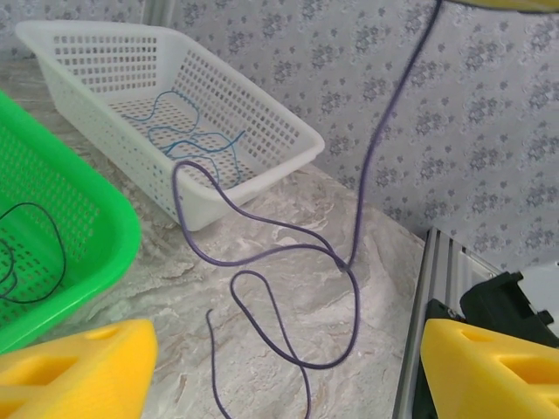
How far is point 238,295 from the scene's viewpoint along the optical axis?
0.39 meters

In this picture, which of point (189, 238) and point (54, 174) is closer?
point (54, 174)

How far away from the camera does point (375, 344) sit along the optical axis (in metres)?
0.42

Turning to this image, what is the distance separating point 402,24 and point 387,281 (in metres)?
0.42

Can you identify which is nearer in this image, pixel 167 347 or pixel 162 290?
pixel 167 347

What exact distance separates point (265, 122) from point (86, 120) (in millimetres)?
251

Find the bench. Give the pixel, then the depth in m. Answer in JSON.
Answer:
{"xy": [175, 289], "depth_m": 0.360}

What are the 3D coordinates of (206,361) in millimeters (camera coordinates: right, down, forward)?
(-72, 143, 320)

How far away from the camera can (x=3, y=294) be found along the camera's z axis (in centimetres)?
28.0

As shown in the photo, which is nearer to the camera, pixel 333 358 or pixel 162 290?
pixel 162 290

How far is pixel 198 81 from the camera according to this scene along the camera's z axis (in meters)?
0.58

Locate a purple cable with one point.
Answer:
[342, 258]

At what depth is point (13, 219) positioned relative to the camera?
0.33 metres

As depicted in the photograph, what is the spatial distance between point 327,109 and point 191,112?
26.3cm

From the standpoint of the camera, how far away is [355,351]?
0.40m

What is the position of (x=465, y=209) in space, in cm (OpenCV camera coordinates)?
(35.1, 0.0, 65.5)

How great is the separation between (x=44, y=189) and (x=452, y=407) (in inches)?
13.86

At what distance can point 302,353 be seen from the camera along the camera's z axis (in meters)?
0.37

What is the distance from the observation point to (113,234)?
27.3 cm
